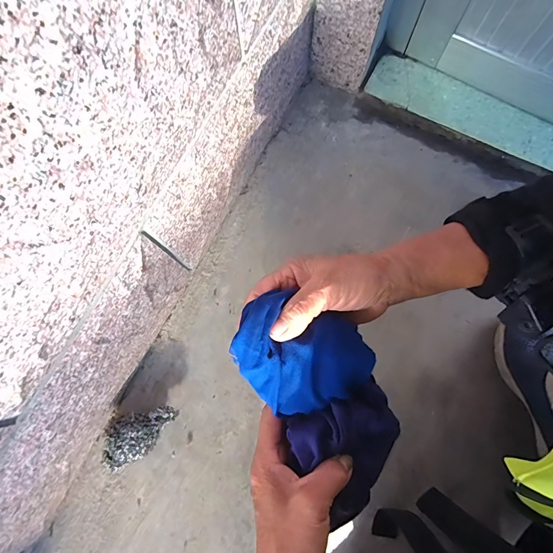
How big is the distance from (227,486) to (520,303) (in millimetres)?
421

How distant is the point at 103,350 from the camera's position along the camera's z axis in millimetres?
372

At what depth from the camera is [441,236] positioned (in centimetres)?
27.5

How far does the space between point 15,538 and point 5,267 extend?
1.204 feet

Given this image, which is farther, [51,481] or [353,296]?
[51,481]

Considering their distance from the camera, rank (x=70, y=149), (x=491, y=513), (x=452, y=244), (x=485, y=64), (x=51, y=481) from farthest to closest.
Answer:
(x=485, y=64) > (x=491, y=513) > (x=51, y=481) > (x=452, y=244) > (x=70, y=149)

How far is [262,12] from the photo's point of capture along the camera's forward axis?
1.178ft

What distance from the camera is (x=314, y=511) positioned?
0.221m

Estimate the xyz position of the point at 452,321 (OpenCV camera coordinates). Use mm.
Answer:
(263, 67, 526)

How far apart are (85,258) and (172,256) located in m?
0.164

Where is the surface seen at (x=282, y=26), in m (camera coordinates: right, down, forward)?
(0.007, -0.294, 0.414)

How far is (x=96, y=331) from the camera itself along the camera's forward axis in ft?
1.141

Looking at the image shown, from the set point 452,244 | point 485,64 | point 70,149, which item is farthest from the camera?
point 485,64

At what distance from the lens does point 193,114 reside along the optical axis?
32.4 cm

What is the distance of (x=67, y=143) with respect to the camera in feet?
0.692

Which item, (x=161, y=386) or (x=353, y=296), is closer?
(x=353, y=296)

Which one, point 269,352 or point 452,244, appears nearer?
point 269,352

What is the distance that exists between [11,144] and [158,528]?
0.493 metres

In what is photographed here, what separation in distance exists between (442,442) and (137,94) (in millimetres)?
540

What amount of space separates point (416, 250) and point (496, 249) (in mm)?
62

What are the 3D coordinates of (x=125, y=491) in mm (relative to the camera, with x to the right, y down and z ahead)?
(-204, 291, 475)

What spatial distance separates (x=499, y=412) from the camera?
0.487 m

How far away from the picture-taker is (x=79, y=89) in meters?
0.201
